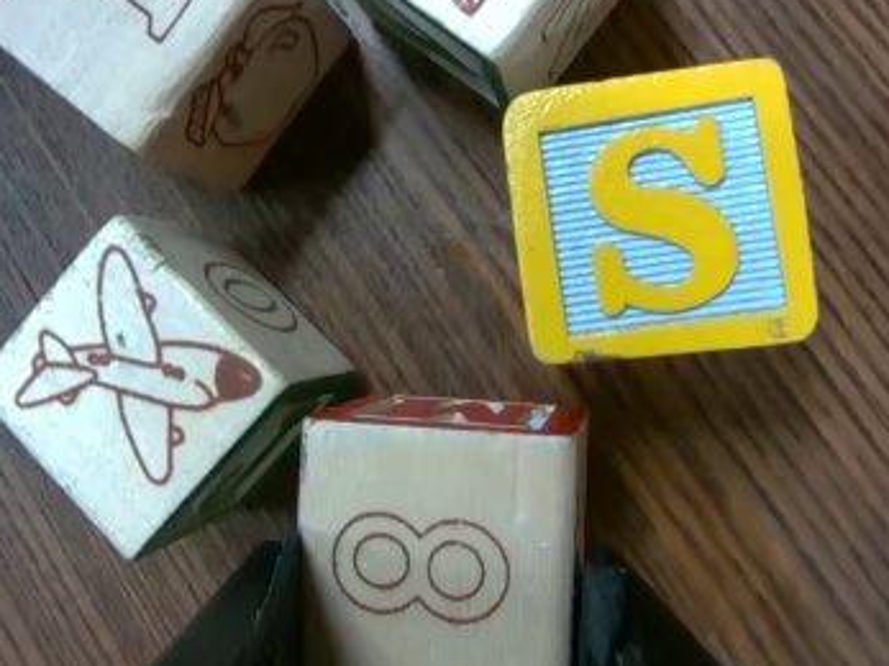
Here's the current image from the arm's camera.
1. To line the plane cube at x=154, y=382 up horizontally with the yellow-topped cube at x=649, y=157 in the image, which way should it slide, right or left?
right
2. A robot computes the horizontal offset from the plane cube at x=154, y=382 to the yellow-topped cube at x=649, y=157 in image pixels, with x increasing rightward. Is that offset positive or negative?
positive
